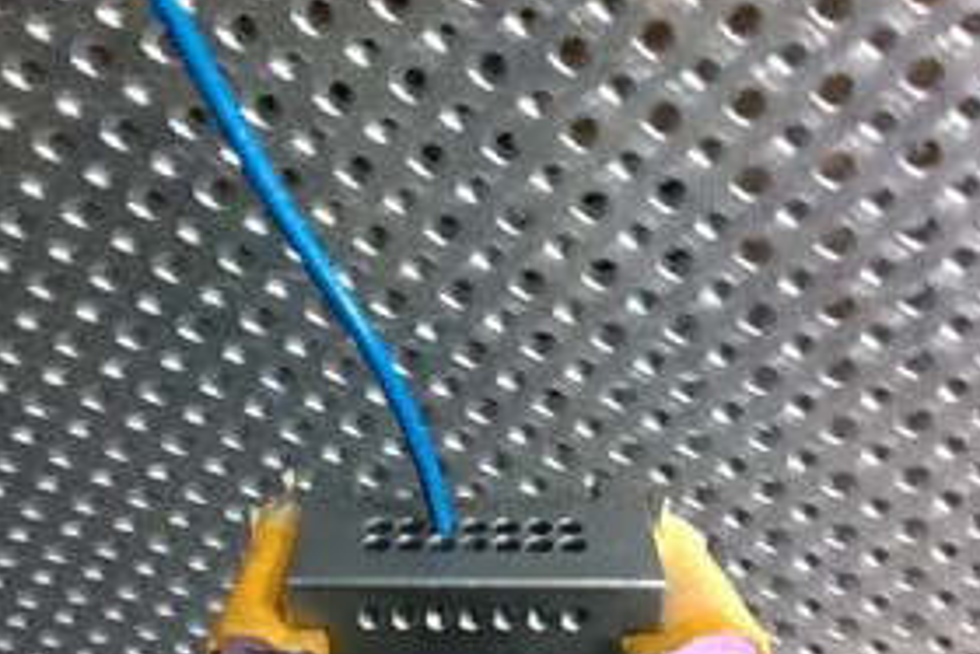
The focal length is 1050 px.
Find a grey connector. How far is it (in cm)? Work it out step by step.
Pixel: (477, 557)
Edge pixels: (289, 562), (663, 592)
Span in the image = √((663 − 289)² + (592 − 562)²) = 375 px
Actual span ≈ 4.2 cm
Distance from the camera = focal length × actual span ÷ span in the image = 1050 × 4.2 ÷ 375 = 11.8 cm
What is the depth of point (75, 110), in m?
0.281
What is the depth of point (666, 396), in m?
0.305
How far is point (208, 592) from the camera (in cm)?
37.2
